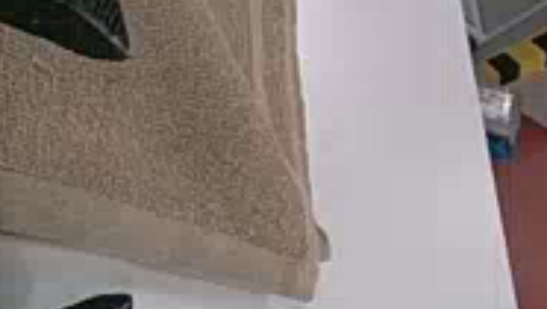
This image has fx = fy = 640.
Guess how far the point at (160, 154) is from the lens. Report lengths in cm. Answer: 23.5
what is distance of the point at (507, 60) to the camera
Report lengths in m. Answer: 2.258
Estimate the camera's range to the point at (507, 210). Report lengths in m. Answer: 2.185
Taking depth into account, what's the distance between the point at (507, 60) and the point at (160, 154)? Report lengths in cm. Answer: 224.0
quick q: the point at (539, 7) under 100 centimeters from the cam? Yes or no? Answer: No.
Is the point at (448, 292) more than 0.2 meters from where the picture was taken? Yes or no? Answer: Yes.
